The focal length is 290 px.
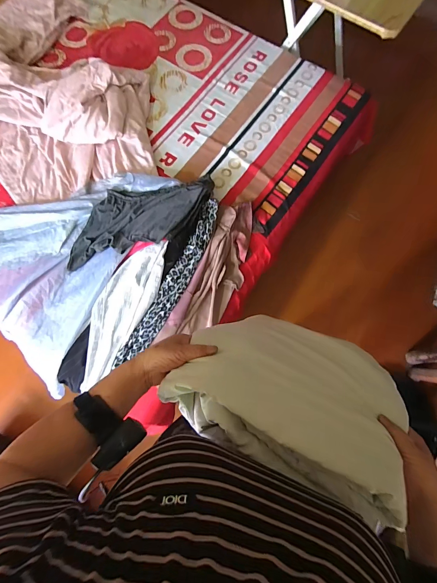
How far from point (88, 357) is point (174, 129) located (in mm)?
903

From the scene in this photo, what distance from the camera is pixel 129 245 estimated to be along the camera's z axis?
92.1 centimetres

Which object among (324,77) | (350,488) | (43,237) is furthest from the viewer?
(324,77)

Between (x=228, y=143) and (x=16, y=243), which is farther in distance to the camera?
(x=228, y=143)

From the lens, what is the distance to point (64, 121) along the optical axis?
1.070 meters

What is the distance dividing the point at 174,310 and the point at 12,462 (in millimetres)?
588

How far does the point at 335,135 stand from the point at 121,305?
104.5 centimetres

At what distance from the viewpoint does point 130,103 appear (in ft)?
3.657

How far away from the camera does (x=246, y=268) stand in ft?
3.220

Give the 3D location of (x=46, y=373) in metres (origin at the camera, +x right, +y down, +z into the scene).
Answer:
(-0.545, 0.259, 0.922)

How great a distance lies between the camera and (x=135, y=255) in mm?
912

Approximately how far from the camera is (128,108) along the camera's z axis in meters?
1.110

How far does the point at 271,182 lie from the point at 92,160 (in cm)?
66.5

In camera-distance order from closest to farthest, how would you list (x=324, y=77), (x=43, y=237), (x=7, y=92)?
(x=43, y=237) → (x=7, y=92) → (x=324, y=77)

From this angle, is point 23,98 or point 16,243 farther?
point 23,98

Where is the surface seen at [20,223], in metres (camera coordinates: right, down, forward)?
(-0.682, -0.234, 1.002)

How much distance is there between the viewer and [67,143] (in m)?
1.102

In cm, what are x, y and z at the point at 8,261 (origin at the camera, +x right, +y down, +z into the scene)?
(-71.0, -10.1, 98.4)

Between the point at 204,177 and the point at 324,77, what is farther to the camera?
the point at 324,77

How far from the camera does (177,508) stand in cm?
25.1

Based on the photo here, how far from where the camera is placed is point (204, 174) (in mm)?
1084

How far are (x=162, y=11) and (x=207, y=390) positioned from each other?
5.653ft

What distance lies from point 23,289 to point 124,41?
117.1 centimetres
